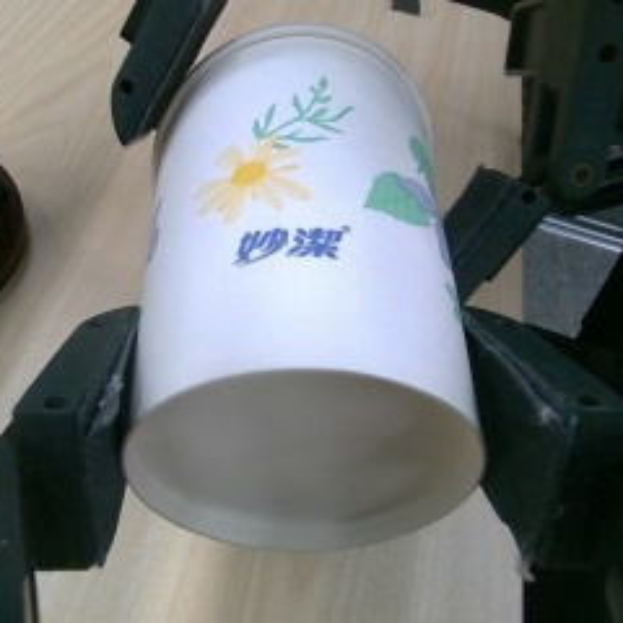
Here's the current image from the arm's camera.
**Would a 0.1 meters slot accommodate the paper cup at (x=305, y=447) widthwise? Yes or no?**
yes

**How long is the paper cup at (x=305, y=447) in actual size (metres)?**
0.089 meters

